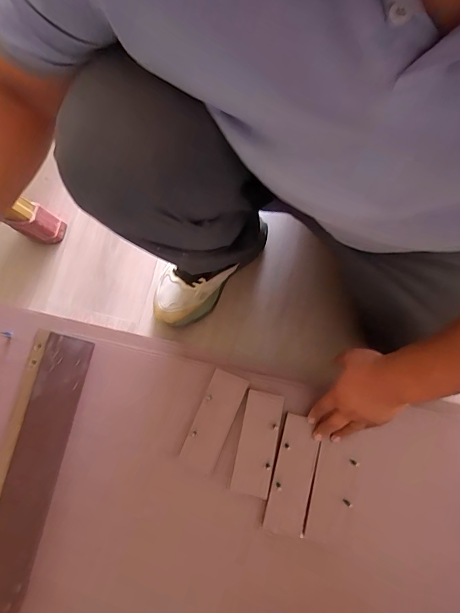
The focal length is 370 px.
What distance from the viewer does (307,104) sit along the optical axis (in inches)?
10.10

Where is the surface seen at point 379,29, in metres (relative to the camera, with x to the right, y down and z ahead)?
(0.081, -0.151, 0.203)

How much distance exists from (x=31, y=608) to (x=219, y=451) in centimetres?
41.3

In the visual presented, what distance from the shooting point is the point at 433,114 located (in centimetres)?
23.4

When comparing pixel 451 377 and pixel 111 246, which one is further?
pixel 111 246

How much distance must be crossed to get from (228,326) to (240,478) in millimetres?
292

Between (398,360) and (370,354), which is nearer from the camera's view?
(398,360)

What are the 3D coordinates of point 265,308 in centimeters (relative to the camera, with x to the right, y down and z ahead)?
(7.5, 0.4, 78.5)

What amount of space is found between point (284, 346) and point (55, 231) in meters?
0.535

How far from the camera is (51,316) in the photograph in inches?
30.05

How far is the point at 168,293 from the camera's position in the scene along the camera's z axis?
709mm

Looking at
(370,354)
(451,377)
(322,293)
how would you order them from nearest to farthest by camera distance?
1. (451,377)
2. (370,354)
3. (322,293)

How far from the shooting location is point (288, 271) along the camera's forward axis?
0.788m

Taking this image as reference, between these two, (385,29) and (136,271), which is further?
(136,271)

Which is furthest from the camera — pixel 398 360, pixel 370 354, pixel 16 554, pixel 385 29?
pixel 16 554

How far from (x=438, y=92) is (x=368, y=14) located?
0.202 ft

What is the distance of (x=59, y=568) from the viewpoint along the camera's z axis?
65.0 centimetres

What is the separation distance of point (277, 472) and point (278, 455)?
26 millimetres

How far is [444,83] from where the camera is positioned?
0.704 ft

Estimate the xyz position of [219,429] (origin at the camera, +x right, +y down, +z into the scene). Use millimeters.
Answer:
(-17, 204, 615)

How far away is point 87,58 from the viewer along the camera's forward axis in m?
0.300

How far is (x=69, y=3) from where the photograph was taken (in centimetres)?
25.9

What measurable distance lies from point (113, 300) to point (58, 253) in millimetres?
160
